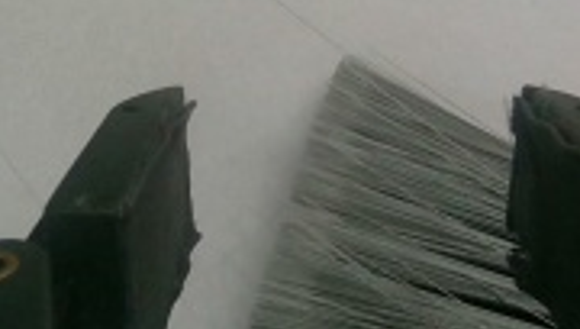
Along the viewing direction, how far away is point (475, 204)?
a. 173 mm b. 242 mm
a
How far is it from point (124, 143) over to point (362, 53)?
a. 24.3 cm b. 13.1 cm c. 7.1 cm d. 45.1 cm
b
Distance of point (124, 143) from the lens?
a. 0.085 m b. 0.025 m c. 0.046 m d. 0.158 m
a
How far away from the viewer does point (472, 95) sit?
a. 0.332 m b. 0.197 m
b
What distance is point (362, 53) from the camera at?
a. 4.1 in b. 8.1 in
b
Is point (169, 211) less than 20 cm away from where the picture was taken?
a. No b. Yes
b
